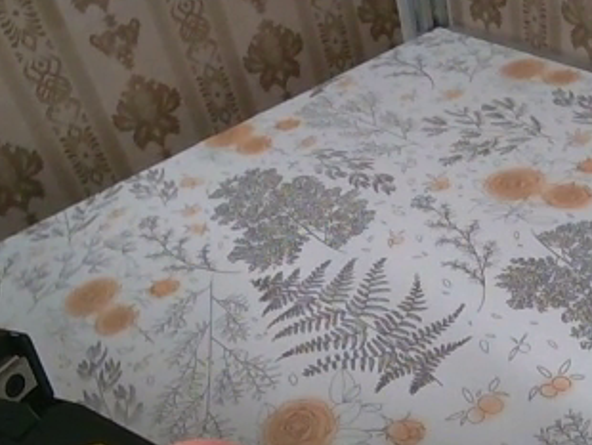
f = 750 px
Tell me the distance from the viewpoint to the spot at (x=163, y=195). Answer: 24.8 in
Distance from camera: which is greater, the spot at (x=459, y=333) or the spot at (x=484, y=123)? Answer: the spot at (x=484, y=123)
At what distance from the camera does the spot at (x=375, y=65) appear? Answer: 29.1 in
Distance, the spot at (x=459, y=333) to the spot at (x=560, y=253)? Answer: 3.5 in
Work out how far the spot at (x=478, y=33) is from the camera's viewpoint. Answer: 31.6 in
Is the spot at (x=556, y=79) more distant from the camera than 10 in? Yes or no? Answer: yes
